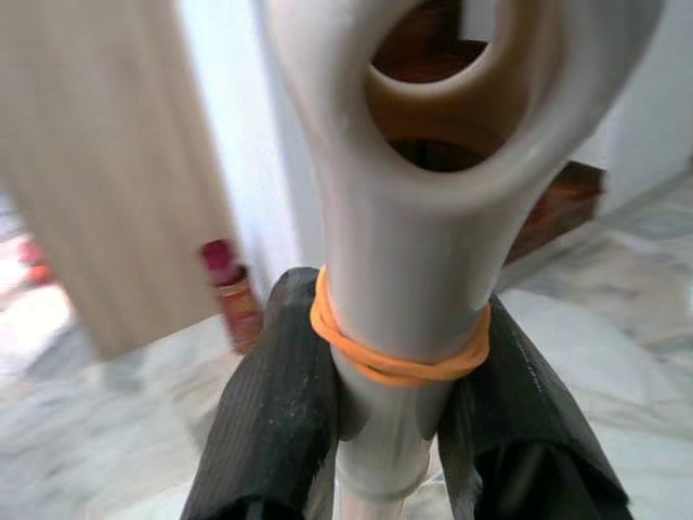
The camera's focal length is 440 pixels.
<question>Is the point at (267, 102) less than 100 centimetres from the camera?
A) Yes B) No</question>
<answer>A) Yes</answer>
<question>What's the distance to the point at (318, 301) from the camera position?
A) 6.5 centimetres B) 10.8 centimetres</question>
<answer>A) 6.5 centimetres</answer>
<question>Could you check if the point at (43, 91) is closer to the camera than 200 centimetres?
A) Yes B) No</question>
<answer>A) Yes</answer>
